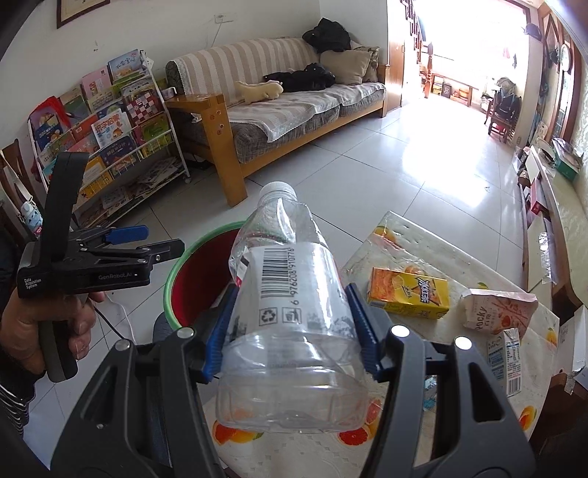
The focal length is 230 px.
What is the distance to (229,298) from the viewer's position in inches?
4.08

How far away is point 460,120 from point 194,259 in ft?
11.357

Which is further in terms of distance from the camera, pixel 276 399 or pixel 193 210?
pixel 193 210

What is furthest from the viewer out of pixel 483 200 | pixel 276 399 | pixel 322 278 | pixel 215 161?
pixel 483 200

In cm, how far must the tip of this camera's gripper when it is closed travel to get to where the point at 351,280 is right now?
24.8

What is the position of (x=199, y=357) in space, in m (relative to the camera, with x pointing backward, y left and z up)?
(-0.070, 0.035, -0.047)

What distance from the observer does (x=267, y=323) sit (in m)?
0.085

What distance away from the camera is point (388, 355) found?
0.224ft

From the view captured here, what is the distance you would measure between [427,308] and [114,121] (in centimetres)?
157.0

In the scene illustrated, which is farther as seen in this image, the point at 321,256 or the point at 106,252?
the point at 106,252

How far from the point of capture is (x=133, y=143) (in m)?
0.999

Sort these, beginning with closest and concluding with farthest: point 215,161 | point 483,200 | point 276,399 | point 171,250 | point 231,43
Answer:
1. point 276,399
2. point 171,250
3. point 215,161
4. point 483,200
5. point 231,43

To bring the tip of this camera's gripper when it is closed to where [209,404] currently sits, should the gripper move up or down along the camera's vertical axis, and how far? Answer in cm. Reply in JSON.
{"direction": "down", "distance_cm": 20.4}

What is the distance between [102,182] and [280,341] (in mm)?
1443

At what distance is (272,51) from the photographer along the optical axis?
1.360 meters

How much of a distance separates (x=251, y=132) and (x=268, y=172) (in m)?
0.410

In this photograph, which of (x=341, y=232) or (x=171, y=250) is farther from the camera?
(x=341, y=232)

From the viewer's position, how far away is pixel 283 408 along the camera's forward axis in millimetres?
61

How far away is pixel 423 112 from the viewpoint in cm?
225.4

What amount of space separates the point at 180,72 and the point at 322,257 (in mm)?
1494

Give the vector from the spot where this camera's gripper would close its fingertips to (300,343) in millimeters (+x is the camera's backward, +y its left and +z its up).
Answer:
(51, -2, -6)

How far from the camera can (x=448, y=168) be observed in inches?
52.83

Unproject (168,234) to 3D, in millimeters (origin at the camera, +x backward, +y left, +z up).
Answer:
(-1090, 667, -19)

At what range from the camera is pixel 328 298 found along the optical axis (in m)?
0.096

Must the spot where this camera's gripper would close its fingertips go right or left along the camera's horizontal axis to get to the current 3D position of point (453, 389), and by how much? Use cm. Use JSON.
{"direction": "right", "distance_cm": 5.1}

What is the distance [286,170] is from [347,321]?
1.368 meters

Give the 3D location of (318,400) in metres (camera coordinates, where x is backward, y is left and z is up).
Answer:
(-0.064, -0.009, -0.061)
